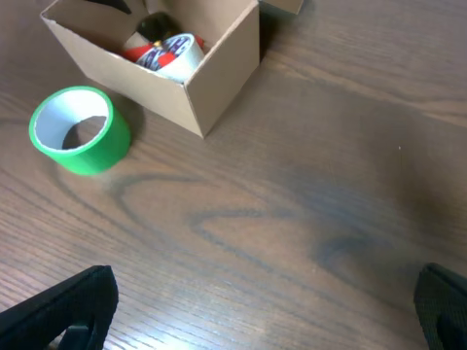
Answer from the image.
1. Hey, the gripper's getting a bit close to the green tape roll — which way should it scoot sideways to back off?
right
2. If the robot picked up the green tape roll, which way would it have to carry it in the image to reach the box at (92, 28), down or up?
up
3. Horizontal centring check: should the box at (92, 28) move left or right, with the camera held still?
right
